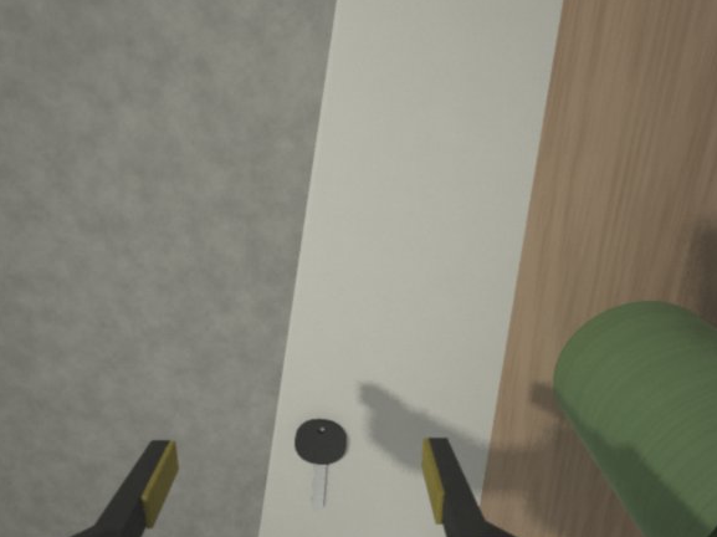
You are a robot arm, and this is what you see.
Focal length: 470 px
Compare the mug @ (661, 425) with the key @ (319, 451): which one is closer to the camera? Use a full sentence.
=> For the mug @ (661, 425) versus the key @ (319, 451), closer to the camera is the mug.
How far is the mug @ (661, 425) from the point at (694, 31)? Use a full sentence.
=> A string stretched from the mug @ (661, 425) to the point at (694, 31) would measure 0.147 m.
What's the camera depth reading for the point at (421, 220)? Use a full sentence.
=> The point at (421, 220) lies at roughly 0.210 m from the camera.
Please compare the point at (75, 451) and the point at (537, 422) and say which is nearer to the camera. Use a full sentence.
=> Of the point at (75, 451) and the point at (537, 422), the lower depth value goes to the point at (537, 422).
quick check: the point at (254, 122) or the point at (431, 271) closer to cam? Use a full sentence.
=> Weighing the point at (254, 122) against the point at (431, 271) for camera distance, the nearer is the point at (431, 271).
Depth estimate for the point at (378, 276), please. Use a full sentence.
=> From the lens, the point at (378, 276) is about 0.219 m away.
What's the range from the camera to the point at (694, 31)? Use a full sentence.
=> Looking through the camera, the point at (694, 31) is about 0.185 m away.
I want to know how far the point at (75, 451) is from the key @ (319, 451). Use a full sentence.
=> The real-world distance between the point at (75, 451) and the key @ (319, 451) is approximately 1.386 m.
